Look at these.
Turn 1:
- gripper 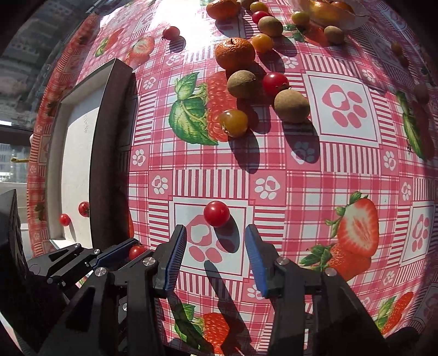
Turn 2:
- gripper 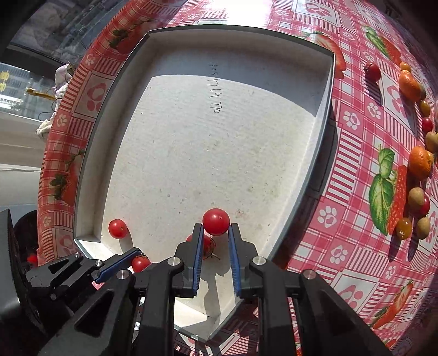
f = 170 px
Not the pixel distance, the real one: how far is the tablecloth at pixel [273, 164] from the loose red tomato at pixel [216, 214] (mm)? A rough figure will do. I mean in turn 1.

59 millimetres

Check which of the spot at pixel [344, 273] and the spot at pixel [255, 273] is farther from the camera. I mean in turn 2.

the spot at pixel [344, 273]

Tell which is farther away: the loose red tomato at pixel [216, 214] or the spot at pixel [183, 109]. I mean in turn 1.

the spot at pixel [183, 109]

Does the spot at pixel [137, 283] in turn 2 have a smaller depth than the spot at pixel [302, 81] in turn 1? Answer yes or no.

yes

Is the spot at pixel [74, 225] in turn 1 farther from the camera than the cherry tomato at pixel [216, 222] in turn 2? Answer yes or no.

yes

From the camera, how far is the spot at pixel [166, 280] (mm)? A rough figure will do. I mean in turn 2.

64 millimetres

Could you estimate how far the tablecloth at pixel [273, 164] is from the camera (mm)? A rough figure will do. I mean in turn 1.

125 millimetres

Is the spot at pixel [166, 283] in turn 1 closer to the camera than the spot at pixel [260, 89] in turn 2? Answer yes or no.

yes

